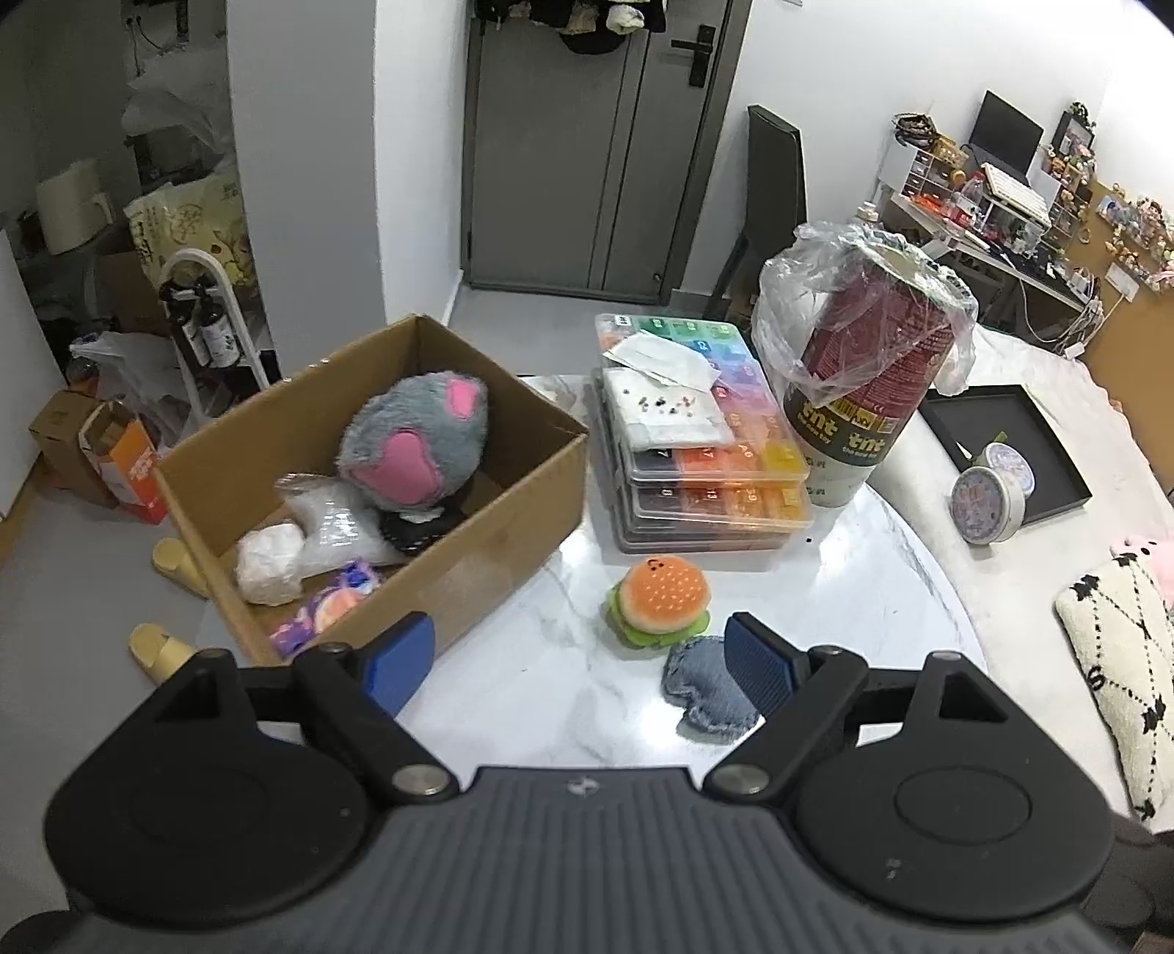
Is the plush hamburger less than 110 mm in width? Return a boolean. true
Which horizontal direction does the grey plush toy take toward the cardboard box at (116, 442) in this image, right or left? left
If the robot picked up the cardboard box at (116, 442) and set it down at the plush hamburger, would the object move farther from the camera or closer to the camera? closer
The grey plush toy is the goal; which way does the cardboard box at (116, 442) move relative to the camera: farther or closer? closer
